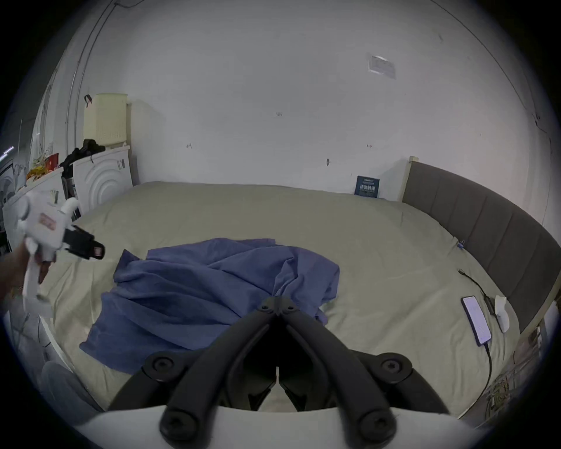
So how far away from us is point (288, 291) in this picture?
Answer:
242mm
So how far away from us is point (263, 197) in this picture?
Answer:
797mm
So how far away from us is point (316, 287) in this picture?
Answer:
267mm
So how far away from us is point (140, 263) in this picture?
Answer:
250mm
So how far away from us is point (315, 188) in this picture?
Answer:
1088mm
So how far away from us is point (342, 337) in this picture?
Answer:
227mm
